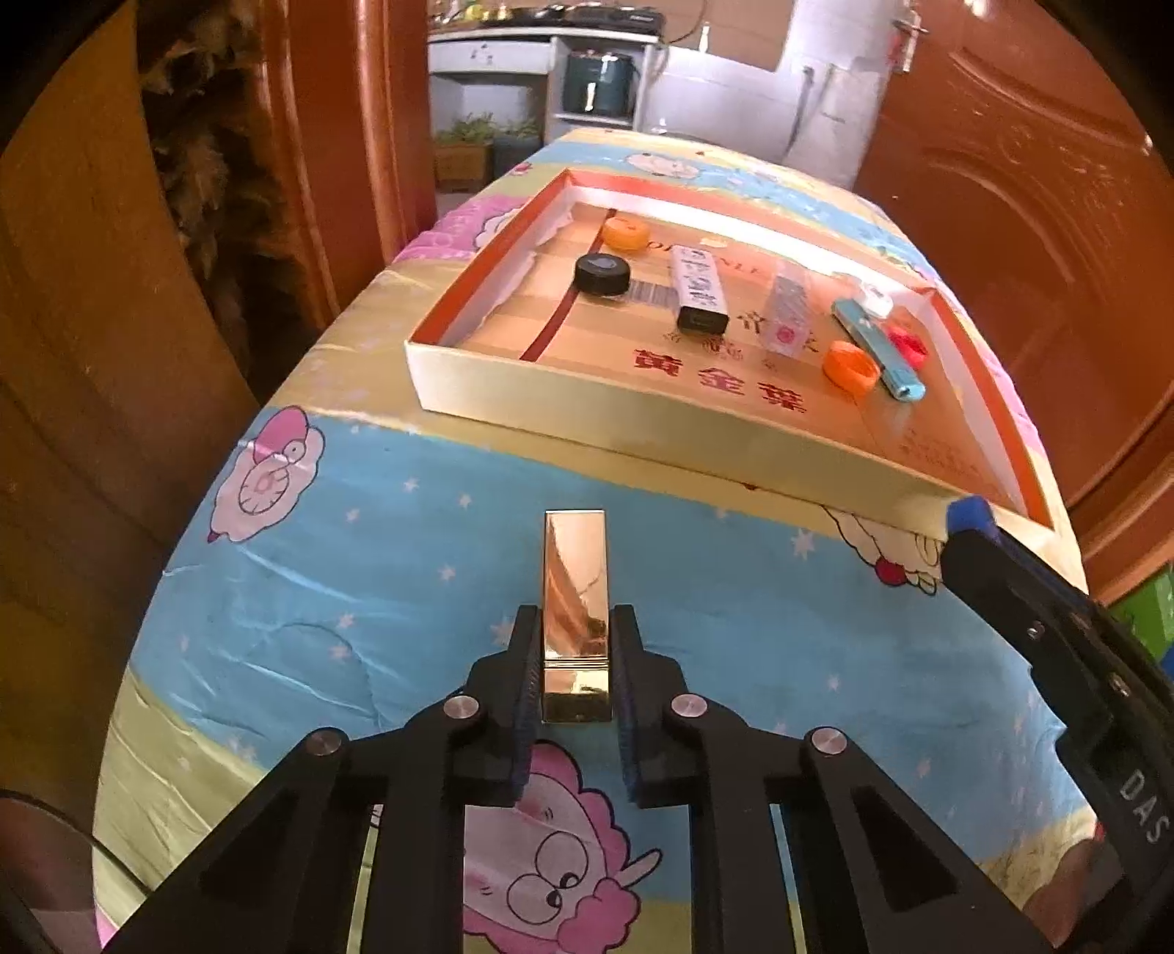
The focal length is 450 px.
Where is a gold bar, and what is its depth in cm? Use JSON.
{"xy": [577, 684], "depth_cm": 10.9}
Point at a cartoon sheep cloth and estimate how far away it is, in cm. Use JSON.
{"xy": [266, 478], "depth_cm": 14.6}
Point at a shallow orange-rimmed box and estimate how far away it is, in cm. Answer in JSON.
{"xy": [523, 389], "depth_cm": 14.6}
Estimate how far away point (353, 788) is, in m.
0.061
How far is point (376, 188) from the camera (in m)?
0.205
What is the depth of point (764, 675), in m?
0.125
